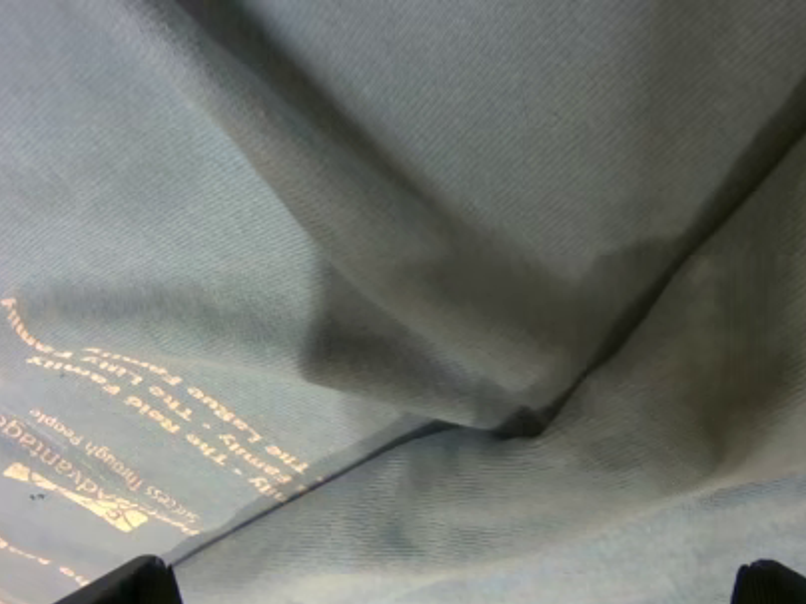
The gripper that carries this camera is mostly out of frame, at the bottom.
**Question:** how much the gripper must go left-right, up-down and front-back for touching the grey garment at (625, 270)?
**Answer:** Right by 1.2 inches; up by 1.5 inches; forward by 1.5 inches.

